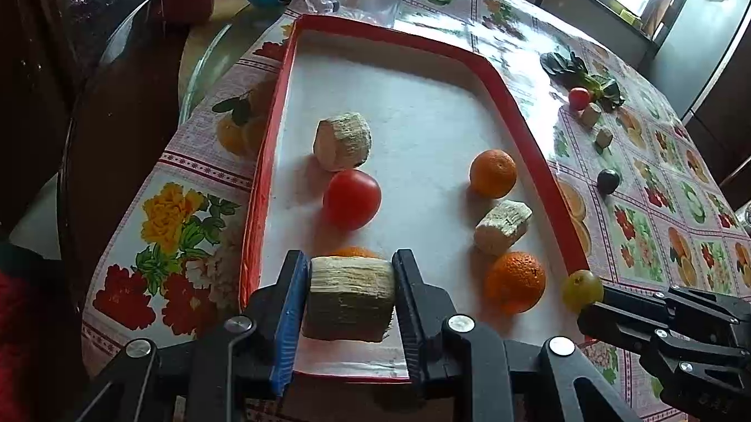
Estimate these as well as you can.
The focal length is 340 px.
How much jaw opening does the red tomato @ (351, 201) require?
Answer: 3.0 centimetres
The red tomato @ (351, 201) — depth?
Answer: 17.8 centimetres
